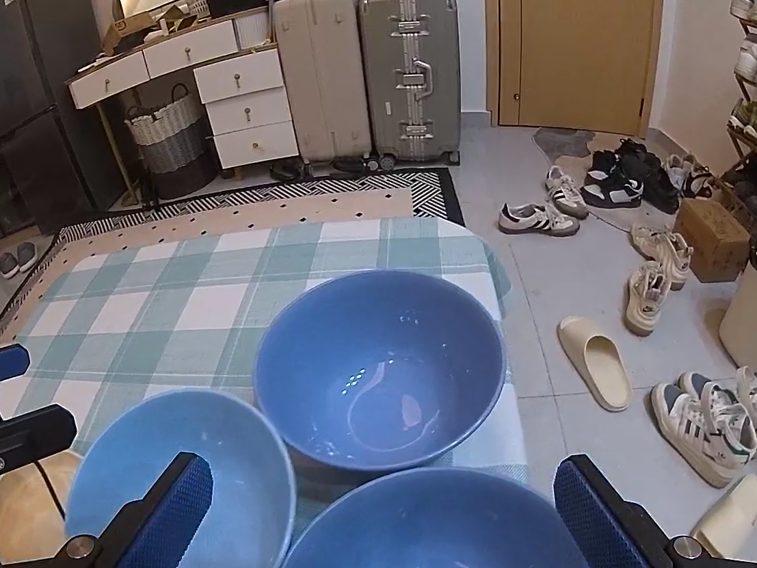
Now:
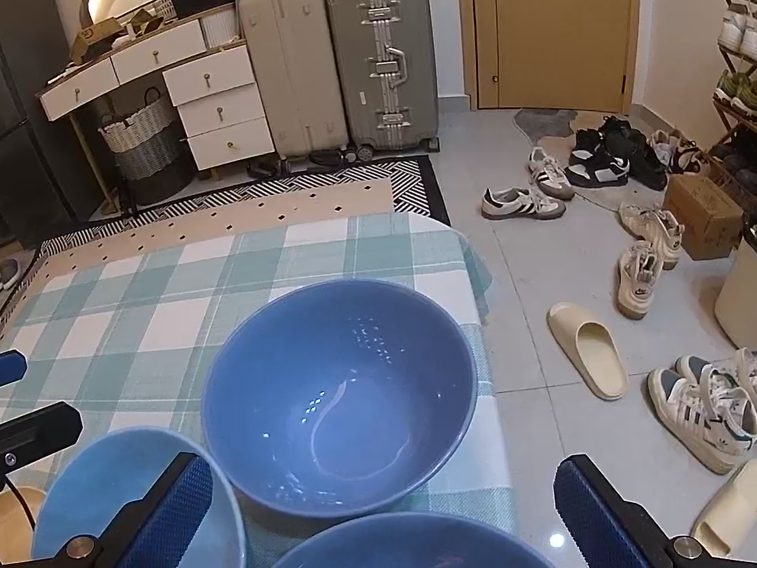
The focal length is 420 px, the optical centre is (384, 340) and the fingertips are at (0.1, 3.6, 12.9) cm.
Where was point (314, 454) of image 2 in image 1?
[350, 426]
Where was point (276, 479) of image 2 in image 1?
[317, 444]
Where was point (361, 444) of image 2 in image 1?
[394, 418]
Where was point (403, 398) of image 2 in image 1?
[433, 378]
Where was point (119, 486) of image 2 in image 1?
[159, 448]
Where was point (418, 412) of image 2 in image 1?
[446, 391]
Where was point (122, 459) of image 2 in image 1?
[161, 425]
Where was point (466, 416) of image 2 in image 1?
[494, 394]
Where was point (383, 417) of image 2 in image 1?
[415, 395]
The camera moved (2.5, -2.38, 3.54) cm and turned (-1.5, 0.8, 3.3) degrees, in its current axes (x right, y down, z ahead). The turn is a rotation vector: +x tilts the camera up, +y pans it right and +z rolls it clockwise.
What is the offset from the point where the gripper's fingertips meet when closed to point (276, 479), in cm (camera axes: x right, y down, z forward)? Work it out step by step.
Same point in image 1: (317, 444)
Lens distortion: too large to triangulate
Depth ≈ 27.8 cm
Right of the camera ≈ -7.6 cm
Down from the camera ≈ 9.8 cm
From the fingertips = (right, down, depth) - fingertips = (-7.6, 9.8, 27.8) - (0.1, 3.6, 12.9) = (-7.7, 6.2, 14.9) cm
Would the fingertips close on that exact spot? no
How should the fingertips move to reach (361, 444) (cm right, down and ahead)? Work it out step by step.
Same point in image 1: (394, 418)
Lens distortion: small
With the camera's turn undone = (394, 418) rotated by (1.5, -0.8, -3.3) degrees = (392, 406)
Disparity in y = 406 - 444 = -38 px
Pixels from centre = 406 - 340 = 66 px
Depth = (focal length · move down - pixels from centre · move ahead) / disparity = (420 · (-2.38) - 66 · 3.54) / (-38) = (-999.6 - 233.64) / (-38) = -1233.24 / (-38) = 32.5 cm
Right of the camera ≈ -1.8 cm
Down from the camera ≈ 8.2 cm
From the fingertips = (right, down, depth) - fingertips = (-1.8, 8.2, 32.5) - (0.1, 3.6, 12.9) = (-1.9, 4.6, 19.6) cm
Would the fingertips close on that exact spot? no
